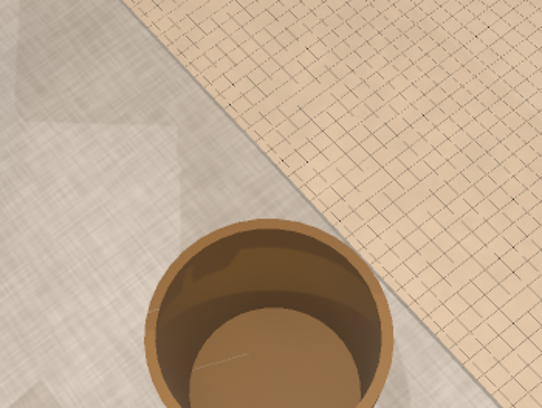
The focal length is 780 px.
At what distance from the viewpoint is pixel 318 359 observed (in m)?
0.273

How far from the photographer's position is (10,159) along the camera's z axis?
316mm

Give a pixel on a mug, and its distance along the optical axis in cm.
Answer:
(279, 362), 27.3 cm

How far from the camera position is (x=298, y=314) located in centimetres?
28.1

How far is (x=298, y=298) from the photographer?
10.55 inches

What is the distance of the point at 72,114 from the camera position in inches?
12.78

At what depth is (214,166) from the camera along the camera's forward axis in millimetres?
312
